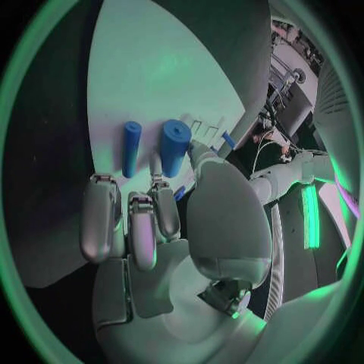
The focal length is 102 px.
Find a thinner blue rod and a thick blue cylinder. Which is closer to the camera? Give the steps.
Thinner blue rod: at (131, 148), depth ~ 8.2 cm
Thick blue cylinder: at (175, 148), depth ~ 10.5 cm
Compare the depths: 8.2 < 10.5
Closer: thinner blue rod
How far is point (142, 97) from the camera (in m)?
0.071
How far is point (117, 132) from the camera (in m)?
0.076
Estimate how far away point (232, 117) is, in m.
0.231
